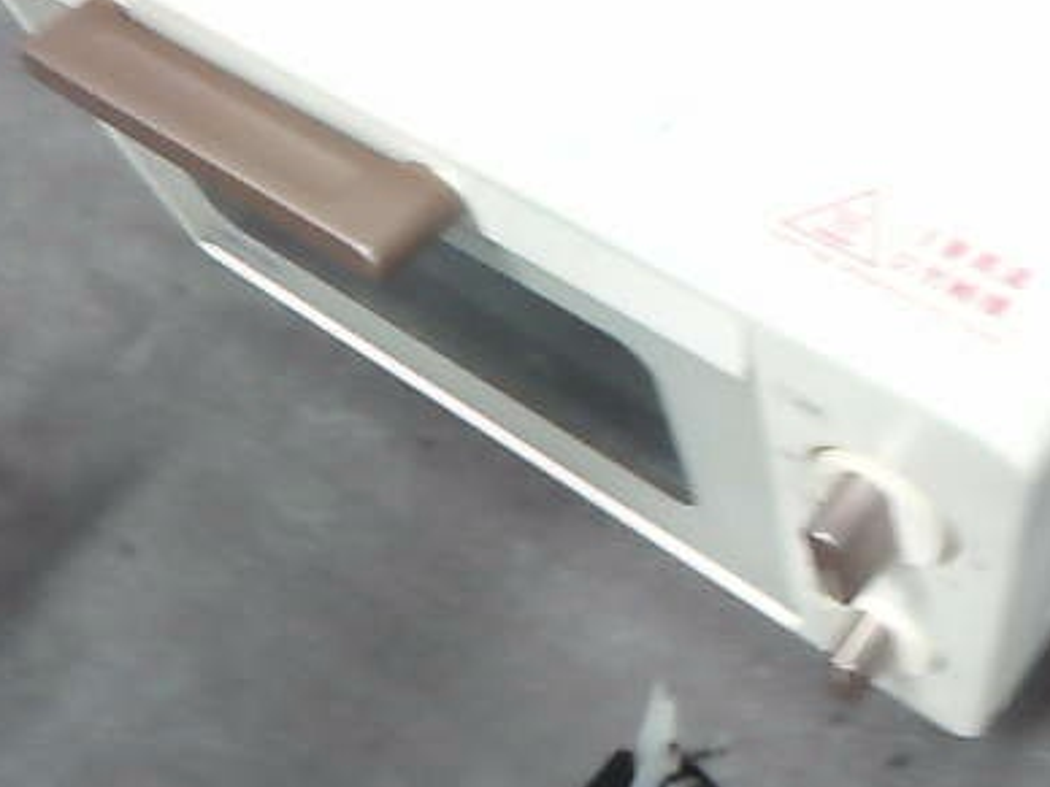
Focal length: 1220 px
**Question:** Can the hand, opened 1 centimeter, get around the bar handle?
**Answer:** No.

